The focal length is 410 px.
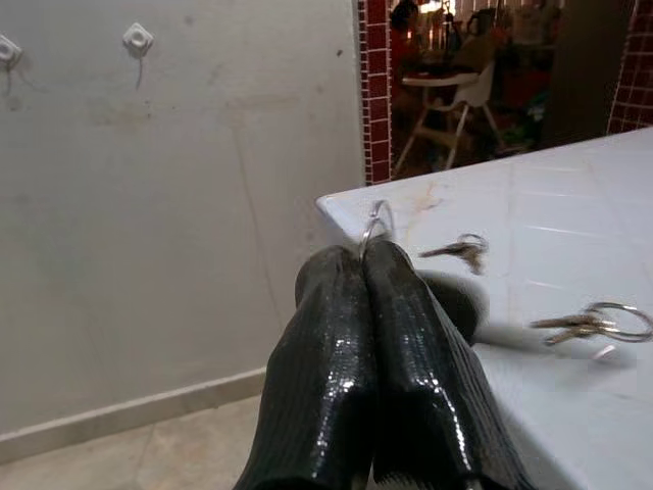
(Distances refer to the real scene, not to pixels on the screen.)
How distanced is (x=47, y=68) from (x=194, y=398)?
0.871 m

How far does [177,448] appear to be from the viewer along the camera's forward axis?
42.23 inches

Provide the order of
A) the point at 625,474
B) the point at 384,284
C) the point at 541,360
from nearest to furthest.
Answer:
1. the point at 384,284
2. the point at 625,474
3. the point at 541,360

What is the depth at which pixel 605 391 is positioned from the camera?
0.872ft

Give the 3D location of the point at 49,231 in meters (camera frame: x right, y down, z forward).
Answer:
(-0.620, -0.017, 0.921)

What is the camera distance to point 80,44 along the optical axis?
0.835 m

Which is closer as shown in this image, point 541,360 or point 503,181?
point 541,360

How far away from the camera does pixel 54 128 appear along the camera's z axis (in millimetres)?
867

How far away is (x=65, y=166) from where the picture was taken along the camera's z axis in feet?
2.925

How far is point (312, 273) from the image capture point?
3.40 inches

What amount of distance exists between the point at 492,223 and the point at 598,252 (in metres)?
0.113

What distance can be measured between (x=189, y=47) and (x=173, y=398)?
0.892 m

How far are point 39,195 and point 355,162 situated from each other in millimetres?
716

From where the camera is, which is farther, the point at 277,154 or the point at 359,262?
the point at 277,154

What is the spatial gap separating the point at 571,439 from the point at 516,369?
57 millimetres

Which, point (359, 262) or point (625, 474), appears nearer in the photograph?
point (359, 262)

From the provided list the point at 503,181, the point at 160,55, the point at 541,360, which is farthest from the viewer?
the point at 160,55

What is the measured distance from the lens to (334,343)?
0.062 meters

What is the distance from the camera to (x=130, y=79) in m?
0.869

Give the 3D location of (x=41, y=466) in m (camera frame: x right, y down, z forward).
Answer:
(-0.730, 0.577, 1.058)

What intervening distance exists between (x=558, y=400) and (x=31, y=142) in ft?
3.348

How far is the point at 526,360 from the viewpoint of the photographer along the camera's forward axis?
0.965ft

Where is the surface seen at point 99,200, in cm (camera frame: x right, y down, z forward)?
(-51.2, -8.6, 92.7)
